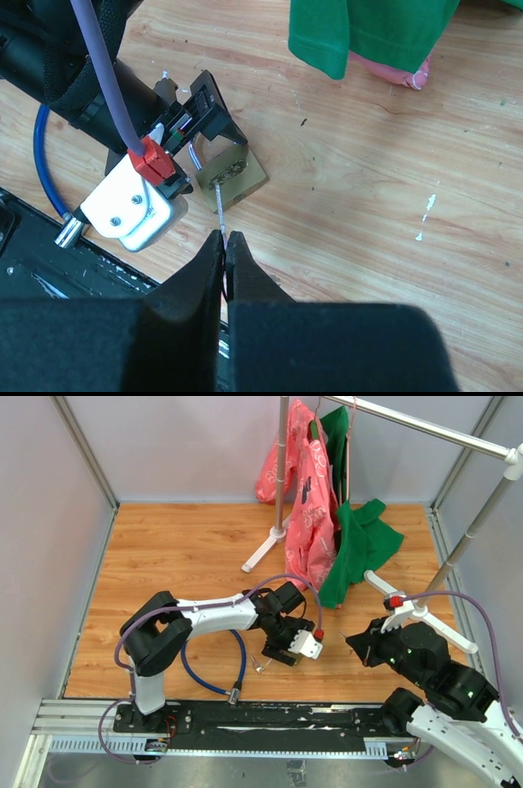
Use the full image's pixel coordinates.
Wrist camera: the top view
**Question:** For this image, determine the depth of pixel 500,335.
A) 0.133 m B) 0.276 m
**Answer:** B) 0.276 m

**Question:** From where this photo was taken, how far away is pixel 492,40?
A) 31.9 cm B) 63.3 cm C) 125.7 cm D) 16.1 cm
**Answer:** A) 31.9 cm

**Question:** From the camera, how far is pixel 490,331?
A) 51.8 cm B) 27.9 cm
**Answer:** B) 27.9 cm

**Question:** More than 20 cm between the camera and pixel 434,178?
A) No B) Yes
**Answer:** B) Yes

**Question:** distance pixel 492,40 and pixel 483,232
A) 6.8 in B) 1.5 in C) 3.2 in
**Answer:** A) 6.8 in

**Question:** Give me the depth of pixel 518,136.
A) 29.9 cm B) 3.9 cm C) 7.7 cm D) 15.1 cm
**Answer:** A) 29.9 cm

